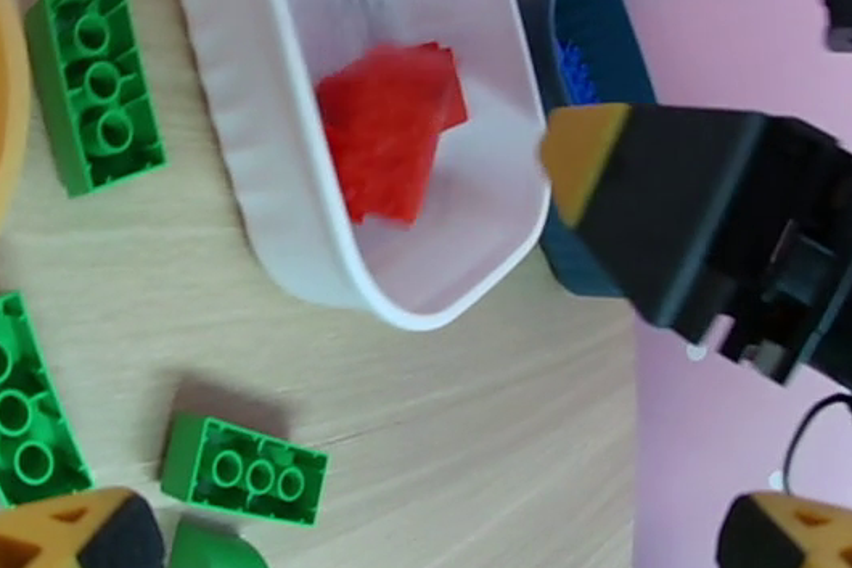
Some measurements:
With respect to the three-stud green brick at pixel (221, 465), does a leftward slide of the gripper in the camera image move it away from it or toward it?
Toward it.
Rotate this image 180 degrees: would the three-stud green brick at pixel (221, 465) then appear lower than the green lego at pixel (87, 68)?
No.
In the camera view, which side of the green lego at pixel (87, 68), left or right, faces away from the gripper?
Left.
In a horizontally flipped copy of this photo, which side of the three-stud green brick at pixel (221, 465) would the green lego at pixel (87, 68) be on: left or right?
Right.
